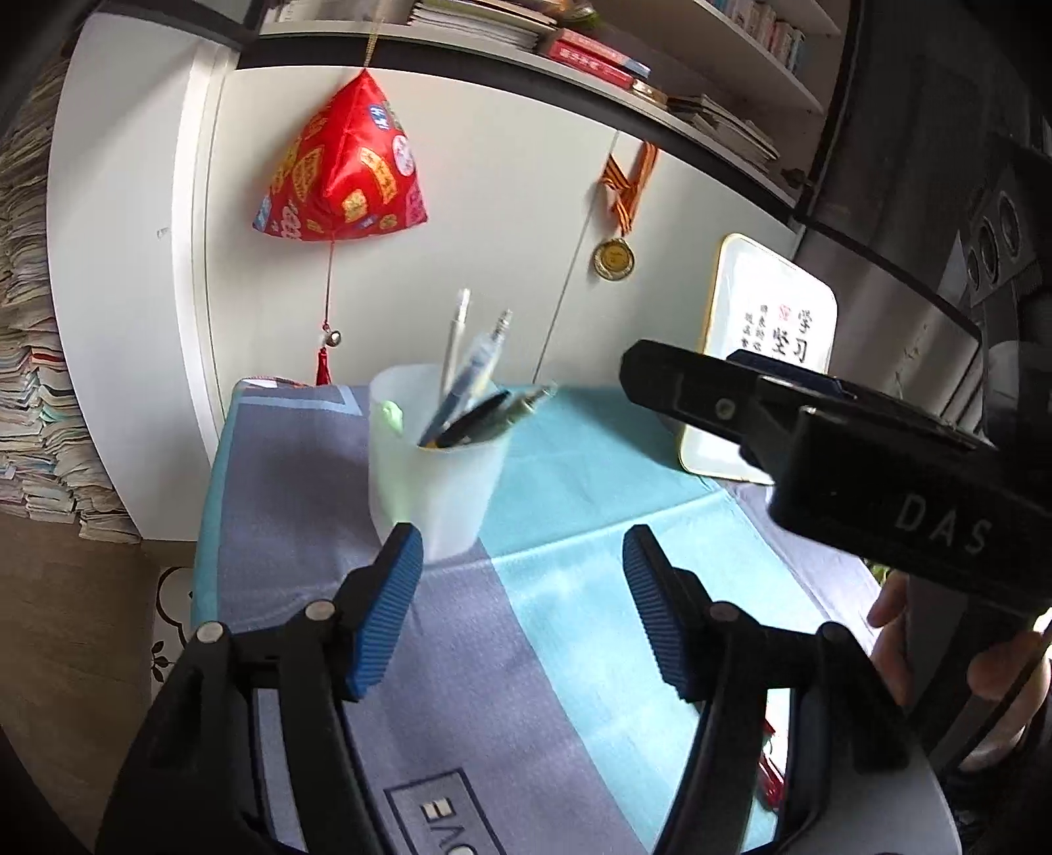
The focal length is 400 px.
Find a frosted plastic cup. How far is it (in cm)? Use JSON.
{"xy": [440, 491], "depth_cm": 18.8}
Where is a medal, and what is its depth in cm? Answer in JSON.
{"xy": [615, 259], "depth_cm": 56.4}
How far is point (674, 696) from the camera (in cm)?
18.9
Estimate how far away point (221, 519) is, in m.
0.192
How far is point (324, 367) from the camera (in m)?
0.414
